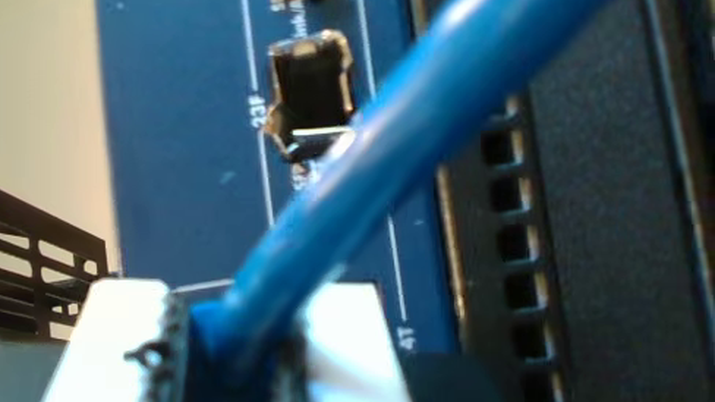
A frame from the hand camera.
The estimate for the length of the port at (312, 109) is 0.017 m.
